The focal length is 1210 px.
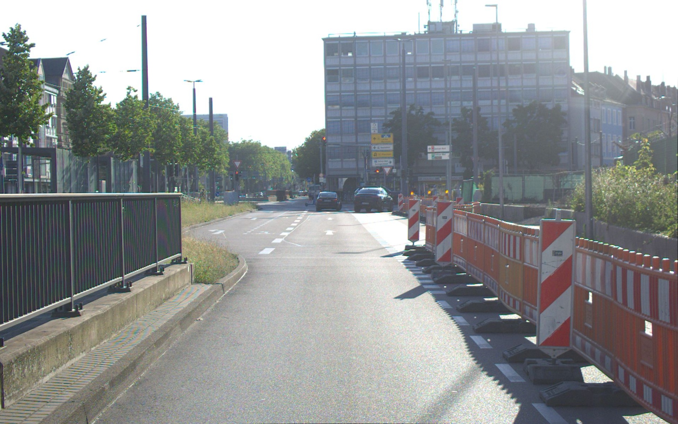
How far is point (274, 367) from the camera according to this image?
34.0 ft

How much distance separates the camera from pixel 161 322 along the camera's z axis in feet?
41.1

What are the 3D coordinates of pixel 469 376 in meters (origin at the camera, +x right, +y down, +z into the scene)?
(1.10, 1.38, 9.99)

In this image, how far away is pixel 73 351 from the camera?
9.10 m

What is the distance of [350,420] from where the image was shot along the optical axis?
8099mm

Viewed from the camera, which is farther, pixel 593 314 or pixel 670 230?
pixel 670 230

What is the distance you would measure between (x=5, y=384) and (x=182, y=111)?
5573 cm

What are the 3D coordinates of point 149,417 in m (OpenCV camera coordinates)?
(-1.25, 1.39, 8.10)

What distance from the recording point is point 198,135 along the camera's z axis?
234 feet

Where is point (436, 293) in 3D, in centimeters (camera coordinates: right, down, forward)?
(146, 124, 1773)

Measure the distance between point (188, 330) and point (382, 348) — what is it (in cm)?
212

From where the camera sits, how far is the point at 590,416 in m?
9.23

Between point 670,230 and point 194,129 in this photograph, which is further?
point 194,129

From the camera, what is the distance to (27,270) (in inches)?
338

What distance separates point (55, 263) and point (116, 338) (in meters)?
1.52

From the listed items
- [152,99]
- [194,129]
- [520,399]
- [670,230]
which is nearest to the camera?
[520,399]

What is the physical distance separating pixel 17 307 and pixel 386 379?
313 cm

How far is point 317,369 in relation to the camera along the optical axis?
34.3 feet

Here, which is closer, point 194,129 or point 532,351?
point 532,351

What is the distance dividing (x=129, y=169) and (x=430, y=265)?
40.6 metres

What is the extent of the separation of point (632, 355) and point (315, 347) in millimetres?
4098

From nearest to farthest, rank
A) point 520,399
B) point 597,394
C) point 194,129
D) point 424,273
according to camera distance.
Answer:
point 597,394 < point 520,399 < point 424,273 < point 194,129

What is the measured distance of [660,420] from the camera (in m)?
7.99
